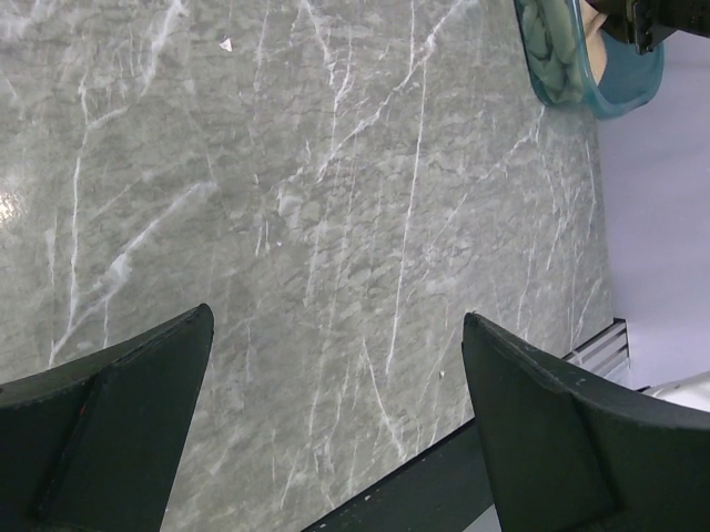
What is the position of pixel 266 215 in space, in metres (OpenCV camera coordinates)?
(-0.071, -0.044, 0.357)

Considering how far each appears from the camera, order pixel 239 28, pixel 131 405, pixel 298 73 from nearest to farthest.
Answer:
pixel 131 405 < pixel 239 28 < pixel 298 73

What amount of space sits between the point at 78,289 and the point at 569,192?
631mm

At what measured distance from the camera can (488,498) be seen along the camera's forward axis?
537 millimetres

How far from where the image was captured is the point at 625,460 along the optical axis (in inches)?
2.35

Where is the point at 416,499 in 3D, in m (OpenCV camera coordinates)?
(0.068, 0.248, 0.463)

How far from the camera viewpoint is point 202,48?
12.69 inches

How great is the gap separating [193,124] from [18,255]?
144 millimetres

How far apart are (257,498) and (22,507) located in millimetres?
329

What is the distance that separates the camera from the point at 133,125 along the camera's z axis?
297 mm

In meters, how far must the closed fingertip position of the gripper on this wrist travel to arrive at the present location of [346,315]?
0.259

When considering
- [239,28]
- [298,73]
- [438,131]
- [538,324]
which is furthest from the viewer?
[538,324]

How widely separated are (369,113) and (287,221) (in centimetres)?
13.9

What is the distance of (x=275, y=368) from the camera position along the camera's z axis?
365mm

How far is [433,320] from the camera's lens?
475 mm

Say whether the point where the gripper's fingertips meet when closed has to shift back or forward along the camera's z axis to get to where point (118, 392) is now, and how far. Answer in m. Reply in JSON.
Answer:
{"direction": "back", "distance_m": 0.059}

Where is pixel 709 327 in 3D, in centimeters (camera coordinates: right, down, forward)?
(55.3, 9.1, 66.7)

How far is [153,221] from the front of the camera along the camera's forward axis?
0.306 m

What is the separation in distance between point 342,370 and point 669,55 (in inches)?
25.81

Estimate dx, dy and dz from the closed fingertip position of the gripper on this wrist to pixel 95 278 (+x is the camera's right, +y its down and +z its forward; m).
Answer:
(-0.165, -0.011, 0.137)

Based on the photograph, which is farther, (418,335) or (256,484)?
(418,335)

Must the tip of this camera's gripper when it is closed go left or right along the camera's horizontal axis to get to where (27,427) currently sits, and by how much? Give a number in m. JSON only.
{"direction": "left", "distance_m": 0.044}

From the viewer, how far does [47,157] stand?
0.881 feet

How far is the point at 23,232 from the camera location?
26.2 cm

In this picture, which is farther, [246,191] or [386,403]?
[386,403]

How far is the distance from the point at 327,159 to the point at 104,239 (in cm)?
19.3

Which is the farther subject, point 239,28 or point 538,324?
point 538,324
